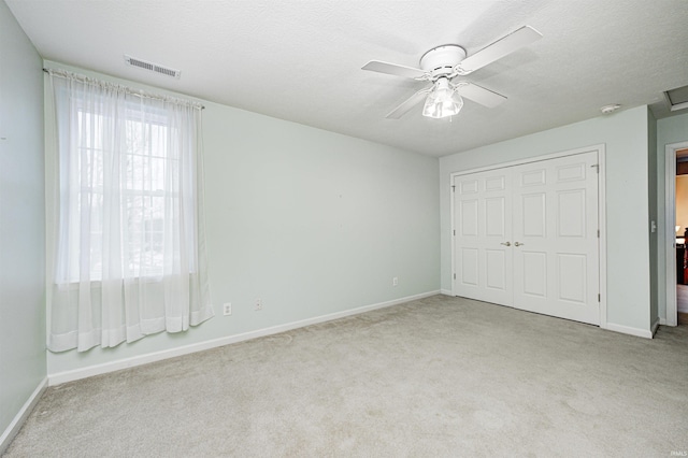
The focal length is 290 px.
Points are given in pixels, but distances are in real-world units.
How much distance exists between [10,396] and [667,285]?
6.08m

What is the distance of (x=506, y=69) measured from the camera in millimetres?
2270

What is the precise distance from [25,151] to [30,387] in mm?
1529

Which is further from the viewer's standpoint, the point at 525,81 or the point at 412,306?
the point at 412,306

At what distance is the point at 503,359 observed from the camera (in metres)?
2.54

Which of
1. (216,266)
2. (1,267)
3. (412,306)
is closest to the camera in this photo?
(1,267)

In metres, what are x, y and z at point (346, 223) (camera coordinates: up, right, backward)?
(0.08, 0.04, -3.89)

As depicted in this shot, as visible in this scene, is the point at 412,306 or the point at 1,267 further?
the point at 412,306

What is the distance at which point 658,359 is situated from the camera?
2.50 metres

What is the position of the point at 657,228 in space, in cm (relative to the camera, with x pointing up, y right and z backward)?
(1, 371, -341)

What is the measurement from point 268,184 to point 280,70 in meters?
1.24

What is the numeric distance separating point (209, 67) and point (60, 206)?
1532 mm

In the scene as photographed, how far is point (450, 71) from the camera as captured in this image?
202cm

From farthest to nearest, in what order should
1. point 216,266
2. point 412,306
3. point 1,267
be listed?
point 412,306
point 216,266
point 1,267

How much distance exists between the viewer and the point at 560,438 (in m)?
1.59

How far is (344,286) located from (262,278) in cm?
115

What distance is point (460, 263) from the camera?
481cm

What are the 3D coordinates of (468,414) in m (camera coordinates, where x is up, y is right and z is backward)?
(-1.16, 0.77, -1.79)

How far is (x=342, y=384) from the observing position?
2.16 m

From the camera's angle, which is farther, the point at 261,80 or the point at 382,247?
the point at 382,247

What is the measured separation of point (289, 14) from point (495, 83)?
1813 mm

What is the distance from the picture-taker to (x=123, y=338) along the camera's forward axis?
7.80ft

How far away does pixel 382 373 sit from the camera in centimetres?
231
